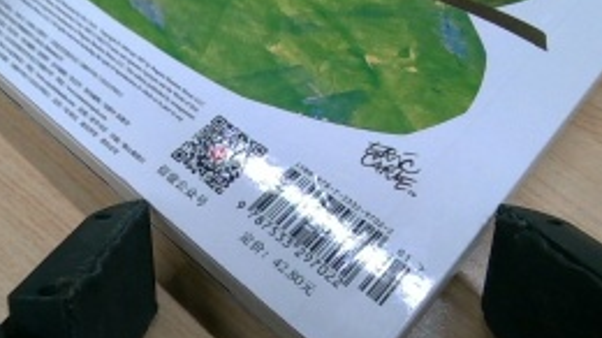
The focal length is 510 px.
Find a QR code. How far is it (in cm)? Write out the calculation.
Position in the image: (214, 153)
Edges: (196, 173), (241, 133)
Size in the image = √((241 - 196)² + (173 - 133)²) = 60 px
Real size ≈ 1.1 cm
Distance = focal length · real size / size in the image = 510 · 1.1 / 60 = 9.3 cm
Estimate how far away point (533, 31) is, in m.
0.119
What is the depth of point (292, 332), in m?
0.079
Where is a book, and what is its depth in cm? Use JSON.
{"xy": [322, 91], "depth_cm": 9.8}
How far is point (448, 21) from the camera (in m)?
0.112
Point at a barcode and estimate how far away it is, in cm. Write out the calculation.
Position in the image: (313, 218)
Edges: (274, 188), (397, 283)
Size in the image = √((397 - 274)² + (283 - 188)²) = 155 px
Real size ≈ 2.6 cm
Distance = focal length · real size / size in the image = 510 · 2.6 / 155 = 8.6 cm
